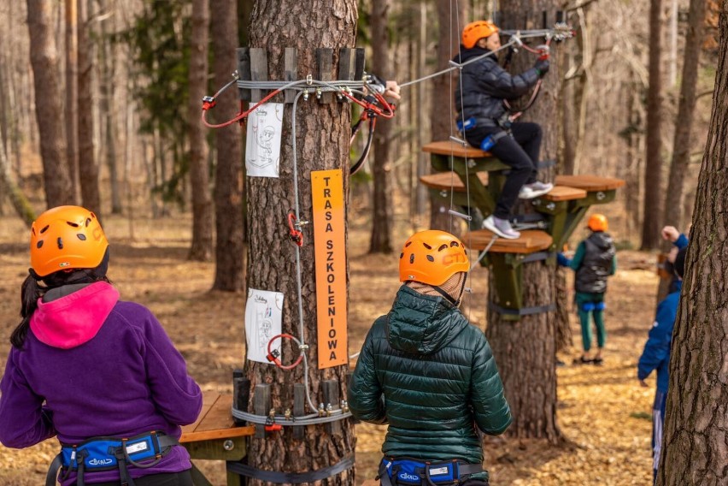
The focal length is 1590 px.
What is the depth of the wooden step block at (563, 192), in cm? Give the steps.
Edges: (545, 196), (587, 193)
Physical span ≈ 34.7 cm
Span in pixels = √((587 − 545)² + (196 − 193)²) = 42 px
Distance = focal length × physical span / span in pixels = 1590 × 34.7 / 42 = 1313.6 cm
